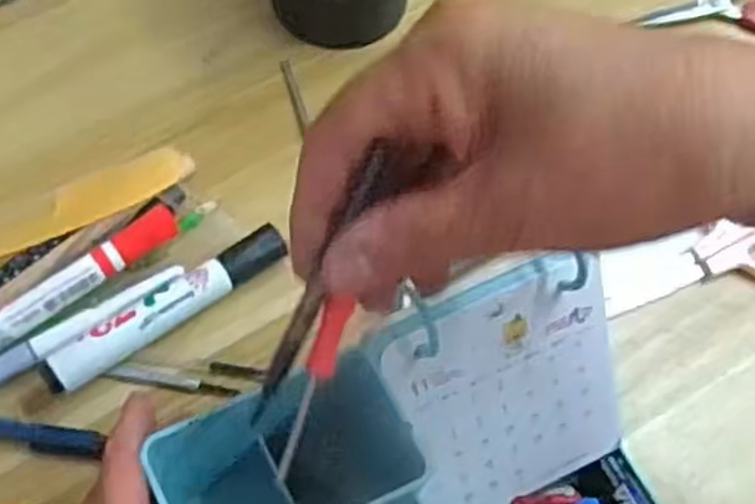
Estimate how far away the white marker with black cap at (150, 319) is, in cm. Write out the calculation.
Endpoints: (48, 386), (282, 235)
Physical span ≈ 13.2 cm
Span in pixels = √((282 − 48)² + (386 − 235)²) = 278 px
Focal length ≈ 860 px
Distance = focal length × physical span / span in pixels = 860 × 13.2 / 278 = 40.8 cm
